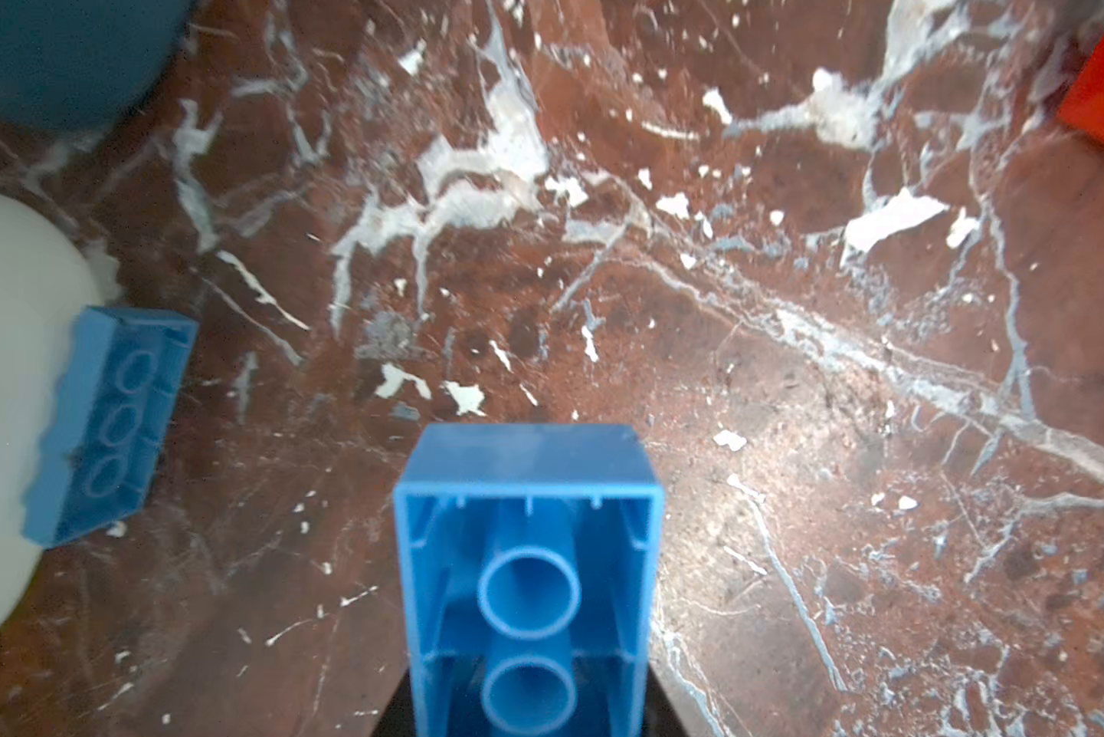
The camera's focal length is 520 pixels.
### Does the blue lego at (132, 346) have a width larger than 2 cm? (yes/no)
yes

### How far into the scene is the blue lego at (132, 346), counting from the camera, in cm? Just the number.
14.5

